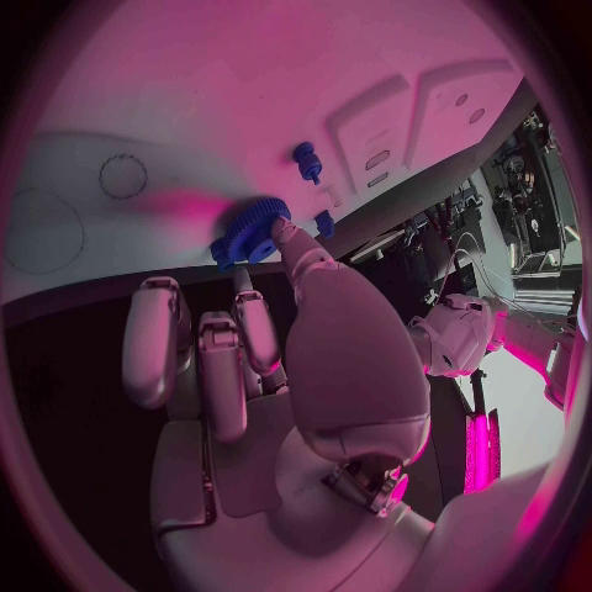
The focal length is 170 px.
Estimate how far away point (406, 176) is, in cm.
17.4
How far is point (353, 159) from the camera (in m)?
0.11
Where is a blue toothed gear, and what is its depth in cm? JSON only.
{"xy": [249, 239], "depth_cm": 12.9}
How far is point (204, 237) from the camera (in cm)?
12.9
